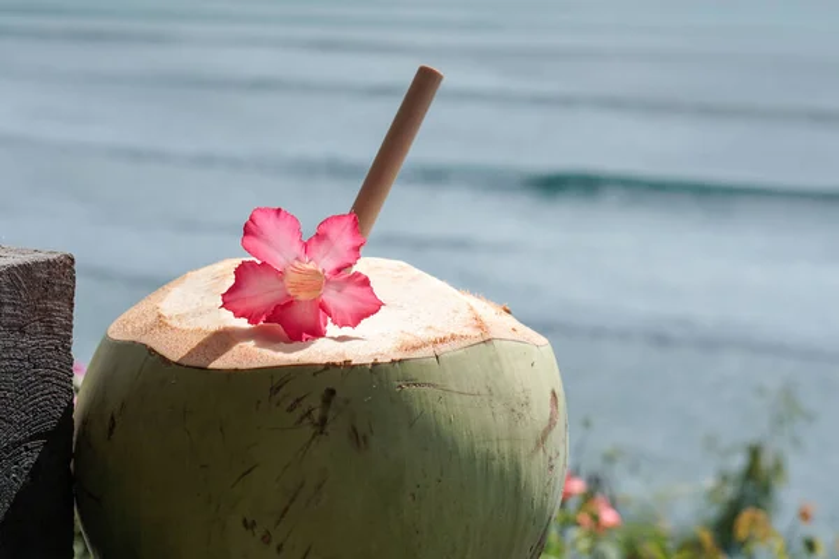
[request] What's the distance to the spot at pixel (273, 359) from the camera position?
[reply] 58.6 centimetres.
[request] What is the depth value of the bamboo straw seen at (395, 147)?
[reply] 66.3 centimetres.
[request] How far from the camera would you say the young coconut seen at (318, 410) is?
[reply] 58.0 centimetres.
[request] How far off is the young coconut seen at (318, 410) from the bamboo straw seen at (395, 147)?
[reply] 12.3 centimetres.
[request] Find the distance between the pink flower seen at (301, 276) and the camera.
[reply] 61.0 centimetres.
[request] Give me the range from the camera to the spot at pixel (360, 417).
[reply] 58.1 centimetres.
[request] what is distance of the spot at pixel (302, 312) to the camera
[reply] 60.4 centimetres.
